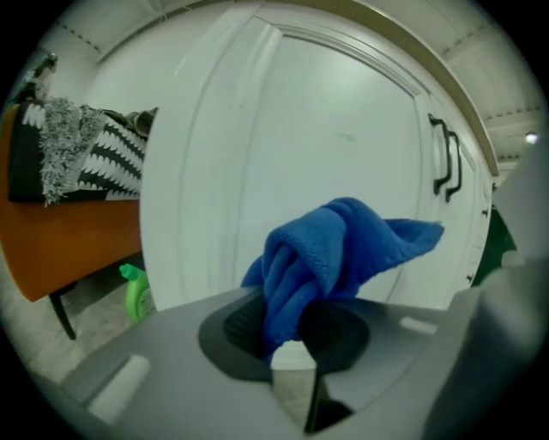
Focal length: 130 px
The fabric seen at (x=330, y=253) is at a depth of 0.077 meters.
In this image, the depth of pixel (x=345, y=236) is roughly 0.083 meters.
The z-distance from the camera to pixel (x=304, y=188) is 0.099 meters.
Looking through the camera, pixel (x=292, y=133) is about 0.091 meters away.
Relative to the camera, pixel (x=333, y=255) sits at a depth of 0.077 meters.
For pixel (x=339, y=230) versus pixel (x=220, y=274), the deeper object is pixel (x=220, y=274).
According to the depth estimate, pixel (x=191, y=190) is 0.093 meters from the camera.
